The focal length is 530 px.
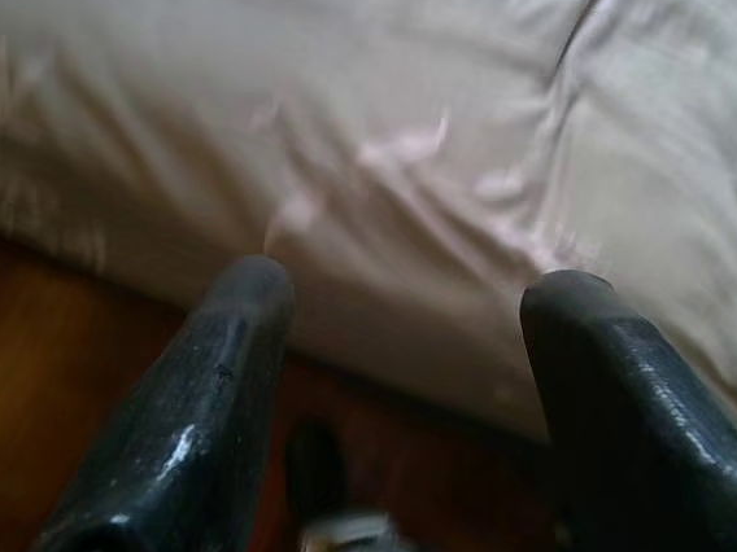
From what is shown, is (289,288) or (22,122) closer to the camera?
(289,288)

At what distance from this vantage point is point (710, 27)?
373 millimetres

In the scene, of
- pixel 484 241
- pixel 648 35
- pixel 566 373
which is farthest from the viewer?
pixel 648 35

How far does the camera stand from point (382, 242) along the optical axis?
312 millimetres

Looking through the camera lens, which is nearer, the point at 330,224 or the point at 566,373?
the point at 566,373

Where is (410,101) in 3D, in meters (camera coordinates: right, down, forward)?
(0.026, -0.109, 0.322)

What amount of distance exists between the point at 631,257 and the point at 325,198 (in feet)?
0.619

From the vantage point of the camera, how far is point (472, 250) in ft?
1.010

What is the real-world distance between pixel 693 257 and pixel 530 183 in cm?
11.3

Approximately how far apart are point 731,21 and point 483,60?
8.06 inches

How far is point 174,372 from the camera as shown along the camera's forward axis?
63mm

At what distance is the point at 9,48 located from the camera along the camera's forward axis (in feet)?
1.009

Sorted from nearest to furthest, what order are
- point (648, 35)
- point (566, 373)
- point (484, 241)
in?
1. point (566, 373)
2. point (484, 241)
3. point (648, 35)

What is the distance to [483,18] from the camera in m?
0.344

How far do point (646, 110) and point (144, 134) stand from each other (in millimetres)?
324

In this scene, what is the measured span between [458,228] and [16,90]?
10.95 inches

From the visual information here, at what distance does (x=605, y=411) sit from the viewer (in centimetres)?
7.1

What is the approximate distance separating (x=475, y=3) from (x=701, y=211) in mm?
202

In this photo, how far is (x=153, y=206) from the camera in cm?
32.4

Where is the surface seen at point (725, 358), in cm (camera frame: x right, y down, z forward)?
(21.6, 5.0, 31.4)

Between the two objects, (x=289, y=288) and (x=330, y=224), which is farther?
(x=330, y=224)

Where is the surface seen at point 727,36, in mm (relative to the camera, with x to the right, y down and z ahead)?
(263, -175, 374)

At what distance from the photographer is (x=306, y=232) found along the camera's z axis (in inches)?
12.31
